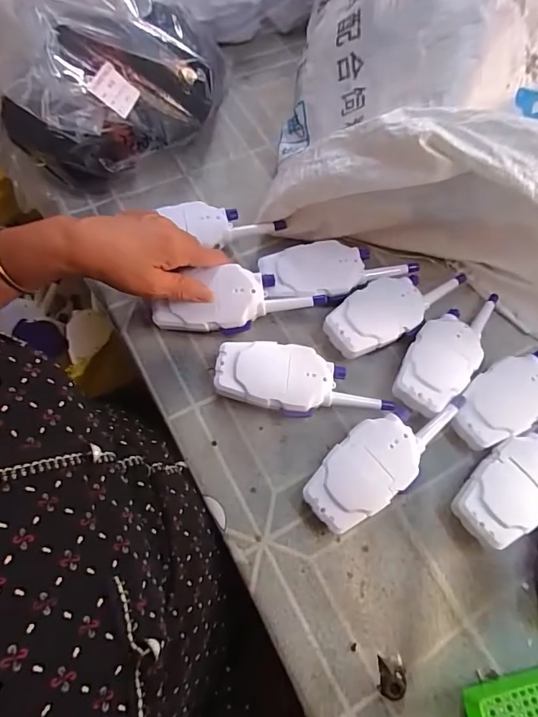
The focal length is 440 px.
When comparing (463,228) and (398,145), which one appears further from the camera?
(463,228)

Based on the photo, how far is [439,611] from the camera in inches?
13.92

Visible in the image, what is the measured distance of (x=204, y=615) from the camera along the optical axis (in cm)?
34.8

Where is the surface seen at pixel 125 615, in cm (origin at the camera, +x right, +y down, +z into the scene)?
(-7.4, 13.2, 22.8)

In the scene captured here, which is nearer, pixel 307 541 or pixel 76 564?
pixel 76 564

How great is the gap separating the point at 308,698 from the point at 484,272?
0.436 m

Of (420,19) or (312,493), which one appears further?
(420,19)

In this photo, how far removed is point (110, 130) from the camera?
0.432 meters

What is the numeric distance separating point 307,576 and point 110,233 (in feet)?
1.049

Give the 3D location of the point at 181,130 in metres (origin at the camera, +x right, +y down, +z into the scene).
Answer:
(-0.095, -0.249, 0.487)

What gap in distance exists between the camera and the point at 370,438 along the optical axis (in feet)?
1.245

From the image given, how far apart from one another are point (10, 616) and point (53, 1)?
47.4 cm

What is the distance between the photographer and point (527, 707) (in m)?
0.326

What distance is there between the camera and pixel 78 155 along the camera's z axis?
0.442 metres

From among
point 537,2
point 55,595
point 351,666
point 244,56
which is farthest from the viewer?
point 244,56

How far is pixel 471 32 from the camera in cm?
40.2

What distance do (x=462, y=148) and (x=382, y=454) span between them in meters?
0.254

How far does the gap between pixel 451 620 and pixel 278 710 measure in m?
0.194

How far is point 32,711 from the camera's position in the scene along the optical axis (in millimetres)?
173

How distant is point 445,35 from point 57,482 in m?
0.498

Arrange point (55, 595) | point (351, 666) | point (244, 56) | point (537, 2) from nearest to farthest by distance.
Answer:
point (55, 595)
point (351, 666)
point (537, 2)
point (244, 56)

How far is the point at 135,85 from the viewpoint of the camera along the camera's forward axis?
442mm

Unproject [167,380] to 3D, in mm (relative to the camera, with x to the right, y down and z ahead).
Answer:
(-95, 21, 420)
